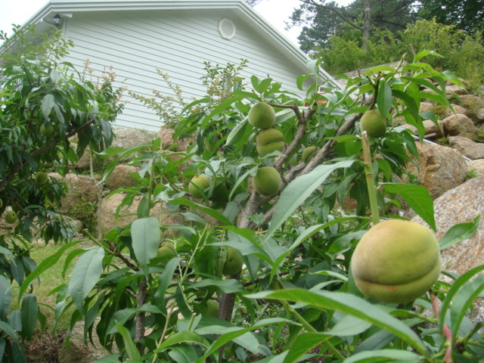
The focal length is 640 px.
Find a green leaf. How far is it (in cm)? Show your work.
Pixel: (350, 308)
Opposite edges: (246, 295), (424, 345)
Size in the image = sqrt((424 - 246)**2 + (345 - 295)**2) = 185 px
Actual size ~ 12.2 cm
Depth = focal length * actual size / size in the image = 640 * 12.2 / 185 = 42.2 cm
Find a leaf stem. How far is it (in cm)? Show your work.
Pixel: (370, 178)
Opposite edges: (364, 131), (376, 224)
Size in the image = sqrt((376 - 364)**2 + (224 - 131)**2) = 94 px
Actual size ~ 7.0 cm
Depth = focal length * actual size / size in the image = 640 * 7.0 / 94 = 47.7 cm
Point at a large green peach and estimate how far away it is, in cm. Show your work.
Pixel: (396, 262)
Opposite edges: (354, 278), (438, 244)
Size in the image = sqrt((438 - 354)**2 + (278 - 244)**2) = 91 px
Actual size ~ 6.4 cm
Depth = focal length * actual size / size in the image = 640 * 6.4 / 91 = 45.0 cm
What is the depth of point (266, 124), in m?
0.617
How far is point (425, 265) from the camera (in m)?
0.448
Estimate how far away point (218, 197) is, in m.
0.649
